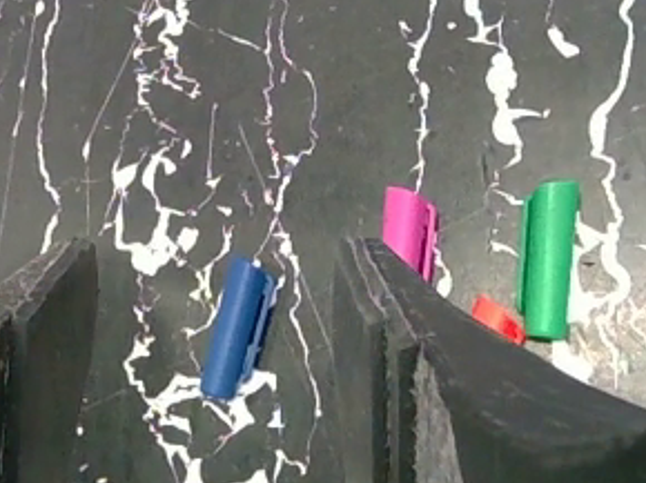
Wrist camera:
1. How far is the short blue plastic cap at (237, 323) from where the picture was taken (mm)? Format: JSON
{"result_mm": 261}
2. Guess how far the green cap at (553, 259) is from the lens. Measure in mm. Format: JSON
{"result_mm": 236}
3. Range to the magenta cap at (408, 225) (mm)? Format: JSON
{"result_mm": 249}
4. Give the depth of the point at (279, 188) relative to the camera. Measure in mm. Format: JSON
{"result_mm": 275}
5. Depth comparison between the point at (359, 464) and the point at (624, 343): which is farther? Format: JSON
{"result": "point at (624, 343)"}
